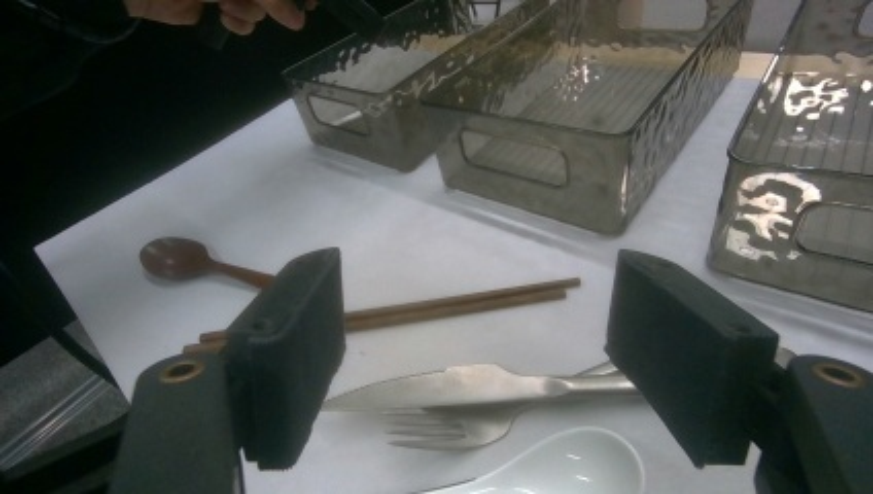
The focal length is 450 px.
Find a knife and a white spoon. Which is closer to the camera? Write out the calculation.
Knife: at (464, 385), depth: about 22.0 cm
White spoon: at (585, 462), depth: about 18.4 cm
Depths: 18.4 < 22.0
Closer to the camera: white spoon
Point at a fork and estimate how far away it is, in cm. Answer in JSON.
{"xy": [447, 427], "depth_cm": 21.8}
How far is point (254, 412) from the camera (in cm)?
7.0
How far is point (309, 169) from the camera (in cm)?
44.4
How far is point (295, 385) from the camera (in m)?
0.07
